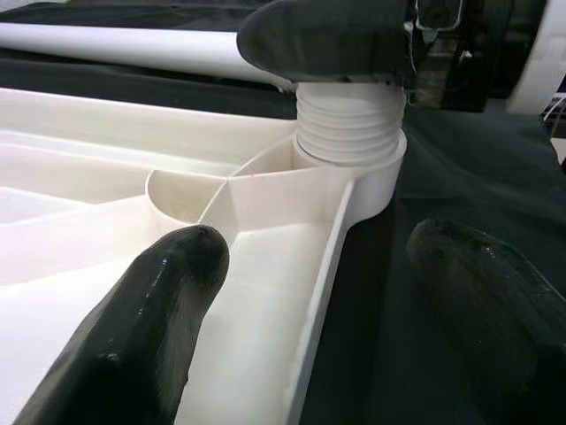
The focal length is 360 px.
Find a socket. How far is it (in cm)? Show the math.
Position in the image: (351, 134)
Endpoints: (297, 124), (401, 124)
Span in the image = 401 - 297 = 104 px
True span ≈ 4.9 cm
Distance from the camera = focal length × true span / span in the image = 360 × 4.9 / 104 = 17.0 cm
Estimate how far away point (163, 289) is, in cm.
6.6
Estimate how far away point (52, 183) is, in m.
0.206
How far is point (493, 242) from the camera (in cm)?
7.8
